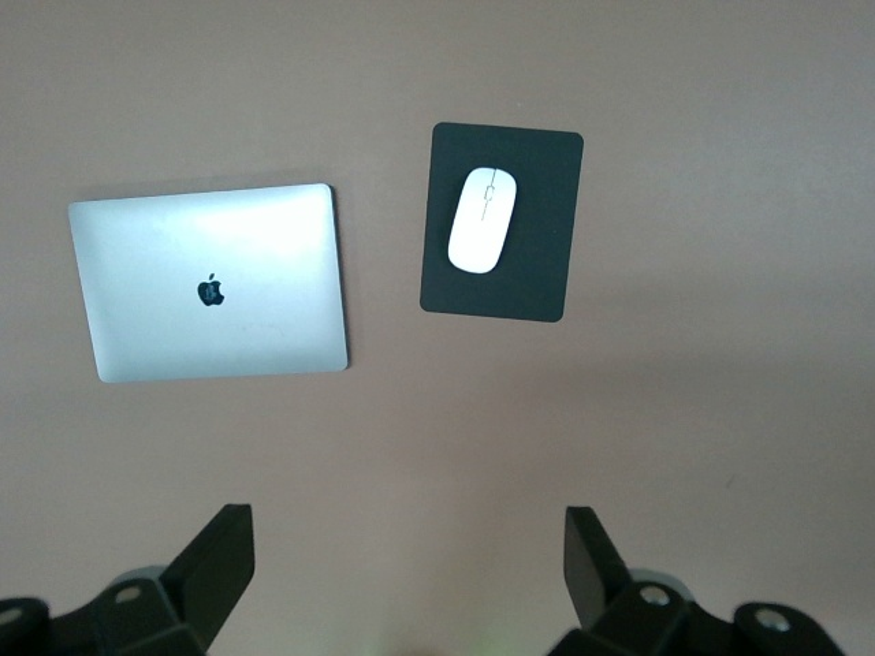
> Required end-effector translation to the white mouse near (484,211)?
5.5 cm right, 15.7 cm up, 41.8 cm forward
